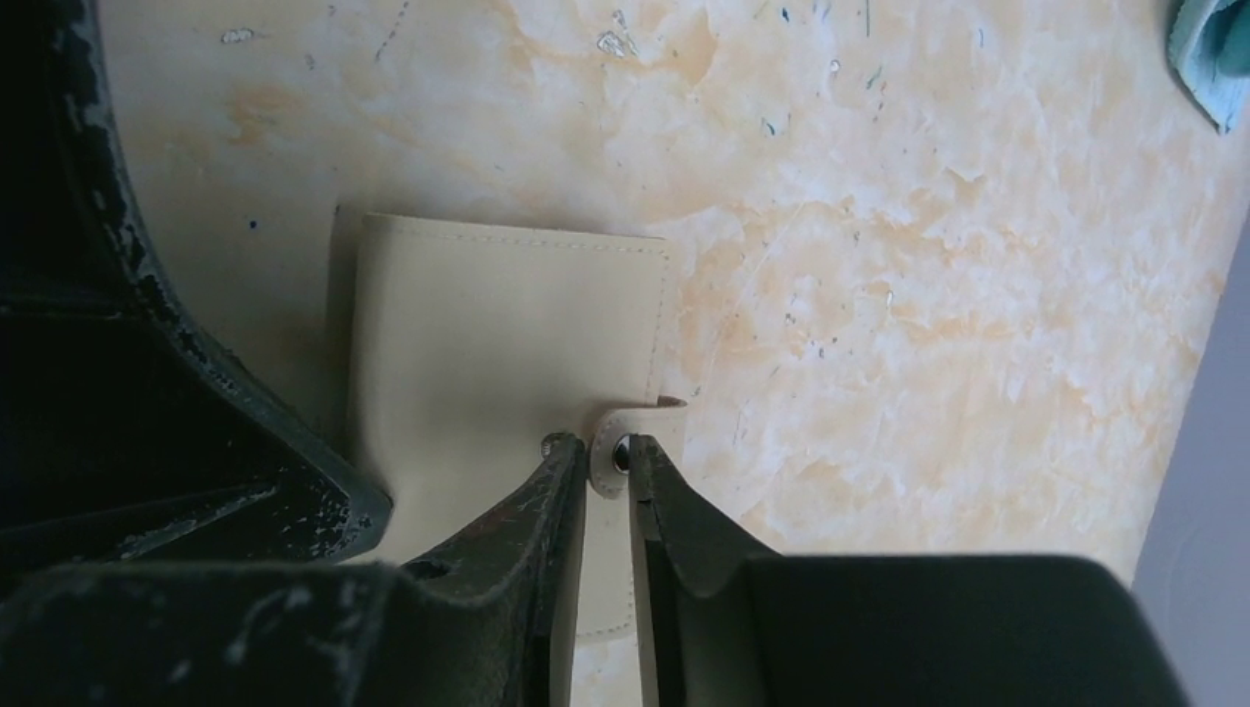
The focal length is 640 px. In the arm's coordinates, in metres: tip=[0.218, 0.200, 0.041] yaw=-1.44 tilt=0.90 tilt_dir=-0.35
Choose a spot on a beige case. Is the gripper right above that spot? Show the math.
Beige case: pixel (513, 315)
Where the gripper would land: (600, 441)
Error right in the picture ≈ -0.021 m
Error up in the picture ≈ 0.030 m
Picture right, in the arm's axes = (cos(yaw), sin(yaw)) = (cos(-1.44), sin(-1.44)) = (0.130, -0.991)
Picture up, in the arm's axes = (-sin(yaw), cos(yaw)) = (0.991, 0.130)
Move = error right × picture right + error up × picture up = -0.021 × (0.130, -0.991) + 0.030 × (0.991, 0.130) = (0.027, 0.025) m
Target = tip + move = (0.218, 0.200) + (0.027, 0.025) = (0.245, 0.225) m
Length of the move = √(0.027² + 0.025²) = 0.037 m
Lined up (within 0.02 m)? 0.037 ≥ 0.02, so no
